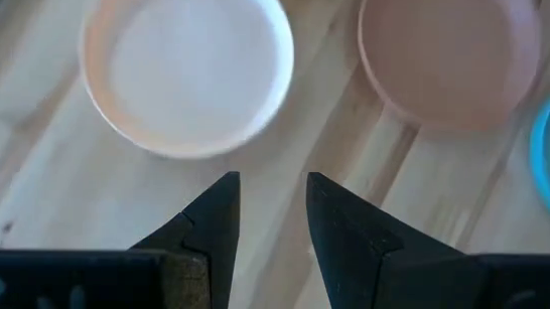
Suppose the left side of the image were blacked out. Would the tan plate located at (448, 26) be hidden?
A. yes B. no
B

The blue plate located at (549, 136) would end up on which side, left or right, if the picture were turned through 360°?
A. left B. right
B

